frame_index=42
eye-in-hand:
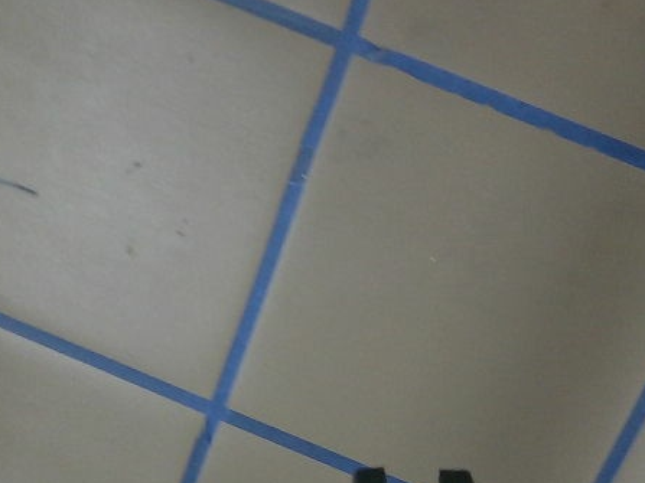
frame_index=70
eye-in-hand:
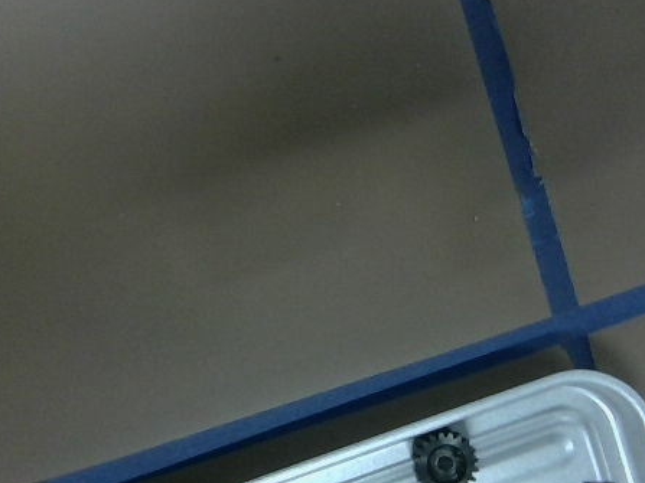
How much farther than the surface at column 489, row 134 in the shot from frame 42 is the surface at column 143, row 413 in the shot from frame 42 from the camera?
6.8cm
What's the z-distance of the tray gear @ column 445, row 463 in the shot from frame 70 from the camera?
21.5cm
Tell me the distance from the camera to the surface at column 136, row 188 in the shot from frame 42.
41.8cm
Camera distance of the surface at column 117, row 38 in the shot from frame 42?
40.4cm
